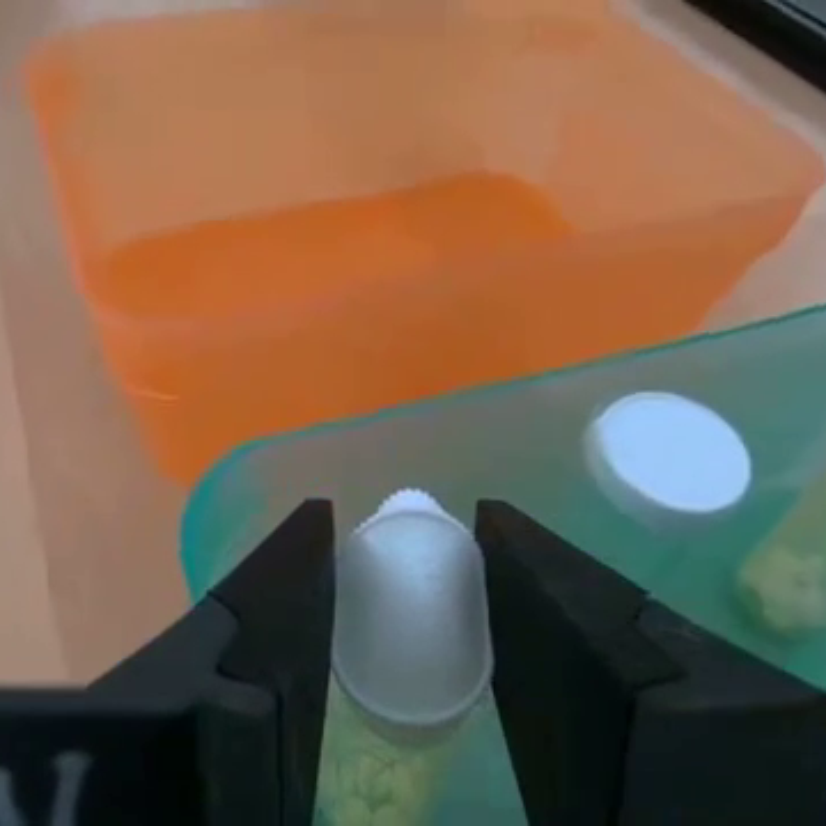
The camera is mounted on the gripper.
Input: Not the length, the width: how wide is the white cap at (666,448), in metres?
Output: Roughly 0.026 m.
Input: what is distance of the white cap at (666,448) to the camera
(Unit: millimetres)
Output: Roughly 131 mm.
